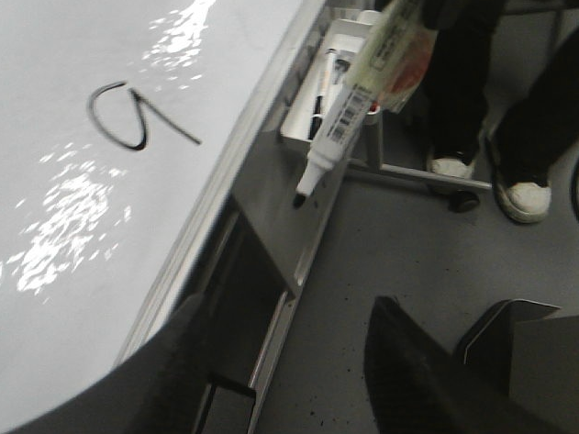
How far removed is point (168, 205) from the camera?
0.317 metres

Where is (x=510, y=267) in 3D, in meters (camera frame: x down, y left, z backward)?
(0.119, -0.526, -1.092)

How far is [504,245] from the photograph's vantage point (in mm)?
1120

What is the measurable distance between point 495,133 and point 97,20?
1.157m

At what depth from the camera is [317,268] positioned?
117.5 centimetres

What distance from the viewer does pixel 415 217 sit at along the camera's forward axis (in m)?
1.191

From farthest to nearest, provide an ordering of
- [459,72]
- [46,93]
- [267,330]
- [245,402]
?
[459,72] → [267,330] → [245,402] → [46,93]

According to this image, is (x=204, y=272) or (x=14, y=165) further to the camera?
(x=204, y=272)

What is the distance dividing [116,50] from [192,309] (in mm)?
264

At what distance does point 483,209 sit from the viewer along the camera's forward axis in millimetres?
1171

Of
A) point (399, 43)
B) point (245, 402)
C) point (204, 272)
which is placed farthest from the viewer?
point (245, 402)

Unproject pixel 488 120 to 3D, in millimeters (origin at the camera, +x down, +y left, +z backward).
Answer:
(-273, -563, -1281)

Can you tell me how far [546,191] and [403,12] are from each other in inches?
44.03

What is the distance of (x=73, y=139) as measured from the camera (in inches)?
11.25

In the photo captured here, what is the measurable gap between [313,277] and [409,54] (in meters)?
1.017

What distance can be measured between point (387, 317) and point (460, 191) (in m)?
1.154

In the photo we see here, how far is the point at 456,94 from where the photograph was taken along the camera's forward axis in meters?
1.082

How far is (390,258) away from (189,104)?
0.902 m

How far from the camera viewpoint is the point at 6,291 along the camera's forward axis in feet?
0.841

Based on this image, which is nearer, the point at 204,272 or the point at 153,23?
the point at 153,23

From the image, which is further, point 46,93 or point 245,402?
point 245,402

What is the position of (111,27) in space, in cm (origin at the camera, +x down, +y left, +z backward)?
(-12.9, 12.1, -30.6)

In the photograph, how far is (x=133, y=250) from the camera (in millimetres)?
300
